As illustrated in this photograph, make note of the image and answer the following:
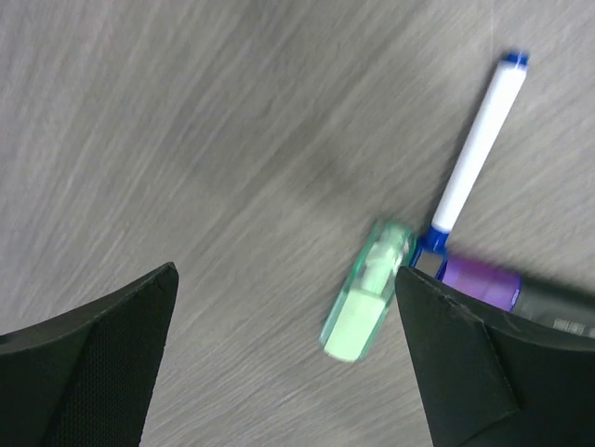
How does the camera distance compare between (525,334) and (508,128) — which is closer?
(525,334)

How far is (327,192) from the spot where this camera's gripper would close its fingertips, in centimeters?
4.4

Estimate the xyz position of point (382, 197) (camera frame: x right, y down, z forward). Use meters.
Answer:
(0.038, -0.013, 0.166)

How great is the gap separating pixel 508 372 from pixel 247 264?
0.478 ft

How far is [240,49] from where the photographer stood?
0.151 metres

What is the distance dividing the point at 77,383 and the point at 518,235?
0.169 metres

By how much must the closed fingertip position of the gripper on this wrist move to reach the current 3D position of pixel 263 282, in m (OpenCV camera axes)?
(-0.016, 0.014, 0.056)

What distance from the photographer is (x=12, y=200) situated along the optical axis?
0.727ft

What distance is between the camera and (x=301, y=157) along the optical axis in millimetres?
167

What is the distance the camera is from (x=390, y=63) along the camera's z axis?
0.141 m

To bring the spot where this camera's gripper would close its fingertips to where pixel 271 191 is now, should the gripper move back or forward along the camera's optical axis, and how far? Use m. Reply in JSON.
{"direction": "forward", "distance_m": 0.029}

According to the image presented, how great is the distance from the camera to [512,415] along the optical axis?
7.4 centimetres

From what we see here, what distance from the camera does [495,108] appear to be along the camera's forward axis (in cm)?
13.3

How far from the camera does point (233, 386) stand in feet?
0.832

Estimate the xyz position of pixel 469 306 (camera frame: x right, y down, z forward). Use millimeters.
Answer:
(46, 22, 98)

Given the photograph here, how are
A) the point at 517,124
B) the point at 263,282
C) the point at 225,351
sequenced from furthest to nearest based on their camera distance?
the point at 225,351, the point at 263,282, the point at 517,124

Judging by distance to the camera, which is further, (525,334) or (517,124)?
(517,124)

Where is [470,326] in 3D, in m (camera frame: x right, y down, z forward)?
(0.043, 0.025, 0.090)

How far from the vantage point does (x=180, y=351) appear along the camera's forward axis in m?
0.250

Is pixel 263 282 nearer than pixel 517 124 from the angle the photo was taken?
No

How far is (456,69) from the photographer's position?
136 mm

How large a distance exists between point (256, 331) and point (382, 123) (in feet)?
0.470

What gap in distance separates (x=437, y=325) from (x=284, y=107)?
0.106 m

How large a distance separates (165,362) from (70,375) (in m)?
0.201

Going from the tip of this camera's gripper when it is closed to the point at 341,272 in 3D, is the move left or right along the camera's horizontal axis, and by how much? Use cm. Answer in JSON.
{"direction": "right", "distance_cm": 2.6}

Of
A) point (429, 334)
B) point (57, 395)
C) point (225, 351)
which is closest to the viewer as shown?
point (57, 395)

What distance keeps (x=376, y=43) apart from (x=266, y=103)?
2.01 inches
